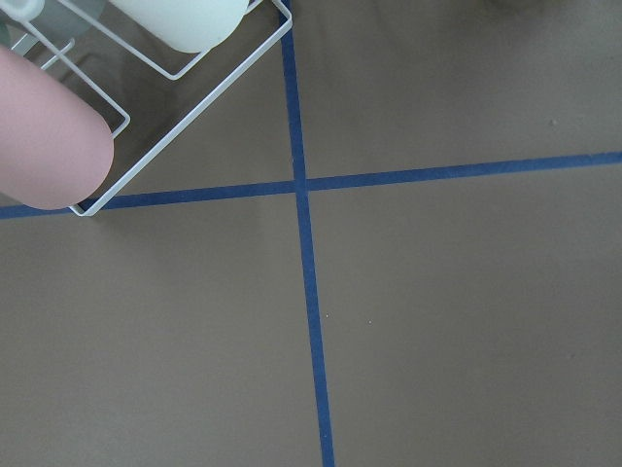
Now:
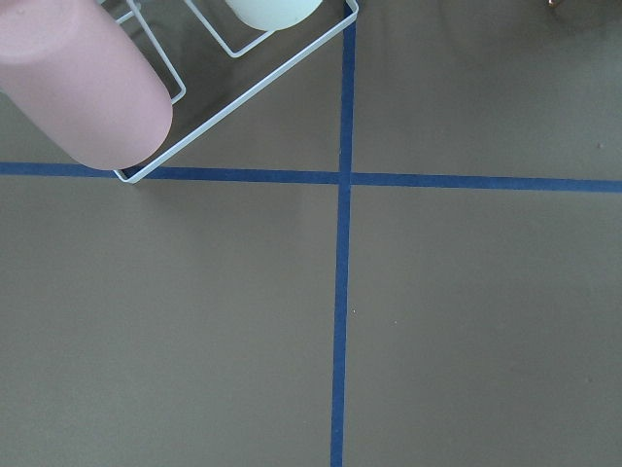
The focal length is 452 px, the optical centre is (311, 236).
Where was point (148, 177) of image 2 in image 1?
[105, 208]
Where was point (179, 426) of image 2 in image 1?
[167, 451]
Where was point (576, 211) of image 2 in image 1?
[536, 190]
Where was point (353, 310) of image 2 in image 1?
[325, 316]
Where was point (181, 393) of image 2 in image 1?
[165, 418]
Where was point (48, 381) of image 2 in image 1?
[32, 422]
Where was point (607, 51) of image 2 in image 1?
[548, 26]
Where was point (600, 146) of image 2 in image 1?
[552, 122]
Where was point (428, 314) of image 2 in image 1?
[400, 311]
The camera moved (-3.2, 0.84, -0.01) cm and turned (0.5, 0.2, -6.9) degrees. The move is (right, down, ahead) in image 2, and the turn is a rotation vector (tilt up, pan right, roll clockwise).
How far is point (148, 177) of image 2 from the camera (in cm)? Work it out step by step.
In image 1: (105, 208)
Lens distortion: small
With the camera's turn undone = (105, 208) rotated by (-0.5, -0.2, 6.9) degrees = (108, 187)
Parallax in x = 108 - 148 = -40 px
Pixels from centre = 108 - 311 = -203 px
Depth = (focal length * move right - pixels from centre * move ahead) / parallax = (452 * (-3.2) - (-203) * (-0.01)) / (-40) = (-1446.4 - 2.03) / (-40) = -1448.43 / (-40) = 36.2 cm
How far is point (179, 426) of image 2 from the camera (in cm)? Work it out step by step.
In image 1: (167, 451)
Lens distortion: small
With the camera's turn undone = (167, 451) rotated by (-0.5, -0.2, 6.9) degrees = (140, 437)
Parallax in x = 140 - 179 = -39 px
Pixels from centre = 140 - 311 = -171 px
Depth = (focal length * move right - pixels from centre * move ahead) / parallax = (452 * (-3.2) - (-171) * (-0.01)) / (-39) = (-1446.4 - 1.71) / (-39) = -1448.11 / (-39) = 37.1 cm
